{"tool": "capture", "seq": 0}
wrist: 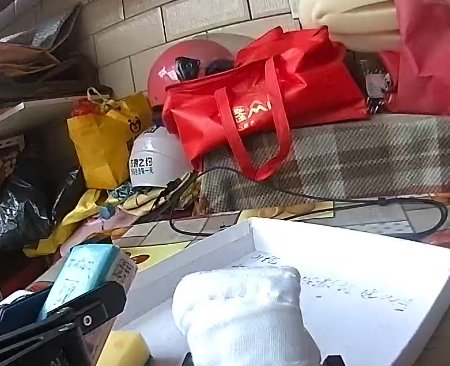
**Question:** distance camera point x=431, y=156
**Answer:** Depth: 57.0 cm.

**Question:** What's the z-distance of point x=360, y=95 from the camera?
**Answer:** The camera is 66.0 cm from point x=360, y=95.

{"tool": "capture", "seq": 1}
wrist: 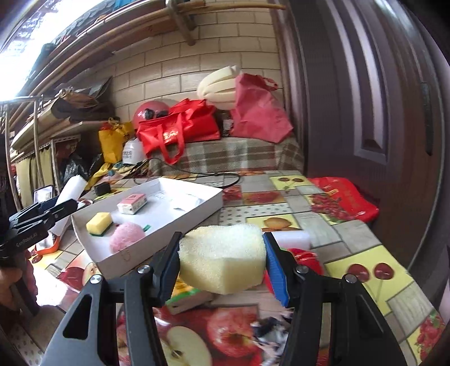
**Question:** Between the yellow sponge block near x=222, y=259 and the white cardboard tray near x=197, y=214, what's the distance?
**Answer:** That's roughly 23.5 cm.

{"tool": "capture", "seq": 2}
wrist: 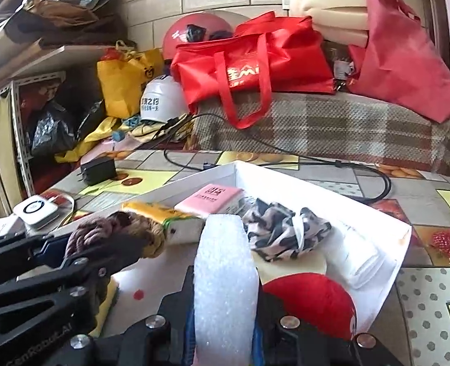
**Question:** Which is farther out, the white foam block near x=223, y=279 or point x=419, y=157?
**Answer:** Probably point x=419, y=157.

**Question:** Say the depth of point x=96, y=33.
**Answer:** Approximately 75.2 cm.

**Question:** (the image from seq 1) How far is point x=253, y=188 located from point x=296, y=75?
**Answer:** About 64.5 cm apart.

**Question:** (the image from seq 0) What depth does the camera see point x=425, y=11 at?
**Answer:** Close to 53.3 cm.

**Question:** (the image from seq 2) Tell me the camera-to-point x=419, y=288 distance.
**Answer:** It's 16.7 cm away.

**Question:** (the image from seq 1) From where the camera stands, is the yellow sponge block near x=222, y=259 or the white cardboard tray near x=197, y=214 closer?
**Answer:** The closer one is the yellow sponge block.

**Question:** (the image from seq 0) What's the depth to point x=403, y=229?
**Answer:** The camera is 40.9 cm from point x=403, y=229.

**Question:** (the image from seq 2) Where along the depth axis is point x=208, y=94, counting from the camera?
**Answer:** Depth: 58.7 cm.

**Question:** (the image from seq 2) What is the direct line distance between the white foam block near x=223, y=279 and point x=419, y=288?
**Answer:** Around 20.8 cm.

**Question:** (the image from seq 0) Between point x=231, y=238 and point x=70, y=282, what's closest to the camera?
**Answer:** Pretty sure it's point x=70, y=282.

